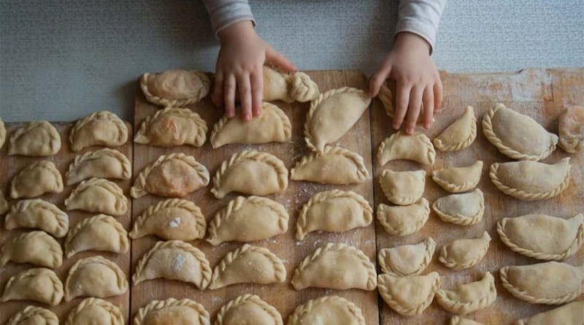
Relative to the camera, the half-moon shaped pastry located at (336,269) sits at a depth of 114.9 centimeters.
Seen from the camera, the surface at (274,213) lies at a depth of 116.9 centimeters.
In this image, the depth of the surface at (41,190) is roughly 117.7 centimeters.
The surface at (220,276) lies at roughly 115.7 centimeters from the camera.
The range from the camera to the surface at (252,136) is 119.1 centimeters.
